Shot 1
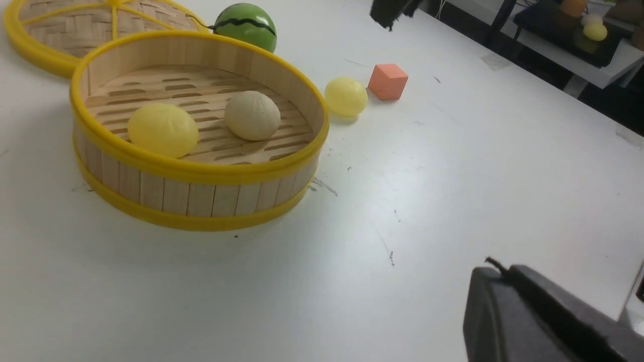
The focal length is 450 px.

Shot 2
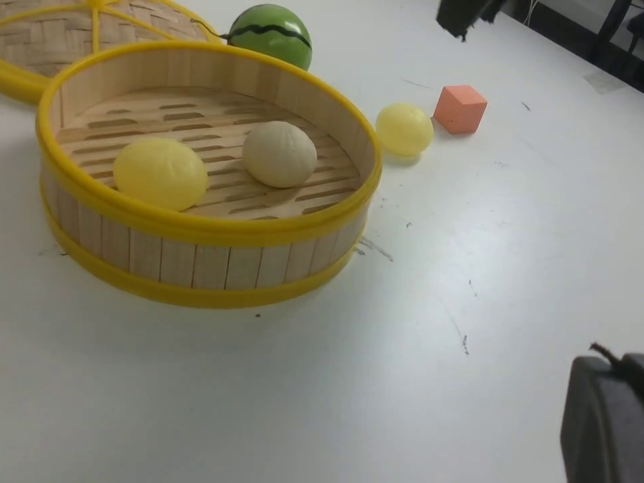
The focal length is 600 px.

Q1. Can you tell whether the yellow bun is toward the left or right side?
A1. left

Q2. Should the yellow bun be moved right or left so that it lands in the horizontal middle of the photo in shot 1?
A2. right

